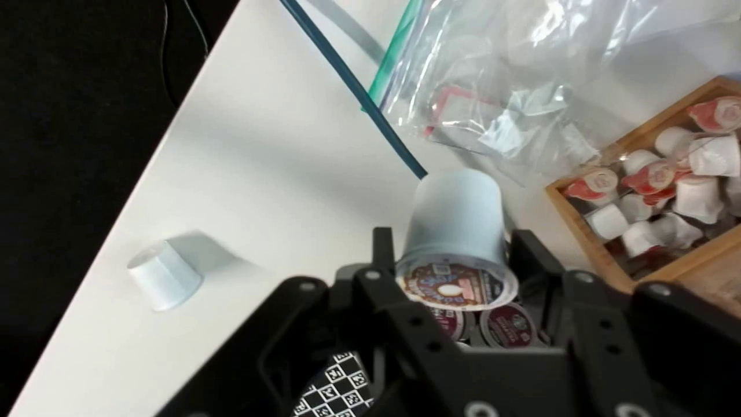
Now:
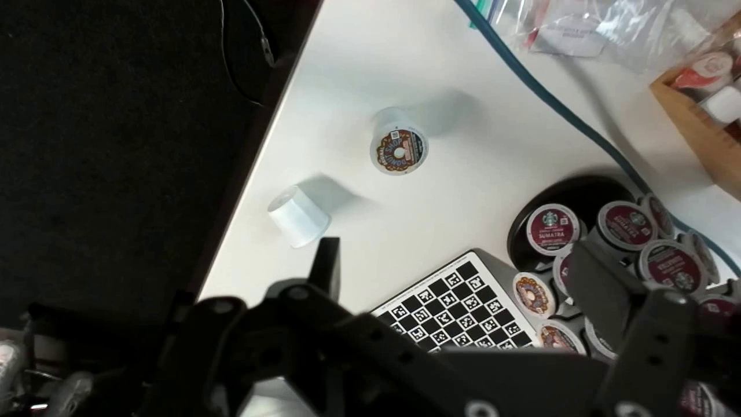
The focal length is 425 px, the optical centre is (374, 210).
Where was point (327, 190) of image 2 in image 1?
[204, 249]
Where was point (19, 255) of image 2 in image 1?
out of view
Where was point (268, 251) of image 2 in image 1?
[132, 305]
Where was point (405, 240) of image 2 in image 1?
hidden
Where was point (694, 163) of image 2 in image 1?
[585, 264]
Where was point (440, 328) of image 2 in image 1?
[319, 404]
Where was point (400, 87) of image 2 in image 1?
[290, 155]
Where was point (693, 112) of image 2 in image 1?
[577, 224]
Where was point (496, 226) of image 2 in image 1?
hidden
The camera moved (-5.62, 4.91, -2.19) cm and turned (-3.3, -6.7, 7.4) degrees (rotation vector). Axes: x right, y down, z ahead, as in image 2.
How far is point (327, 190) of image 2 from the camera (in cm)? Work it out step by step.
Match in image 1: (204, 249)
Lens distortion: small
With the camera's turn undone = (204, 249) rotated by (3.3, 6.7, -7.4) degrees = (264, 241)
Parallax in x = 264 - 327 = -63 px
Pixels from centre = 264 - 374 = -110 px
Depth = (focal length × move right - pixels from centre × move ahead) / parallax = (425 × (-5.62) - (-110) × (-2.19)) / (-63) = (-2388.5 - 240.9) / (-63) = -2629.4 / (-63) = 41.7 cm
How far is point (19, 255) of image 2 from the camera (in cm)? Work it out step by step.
Match in image 1: out of view, so can't triangulate
Depth ≈ 147.9 cm
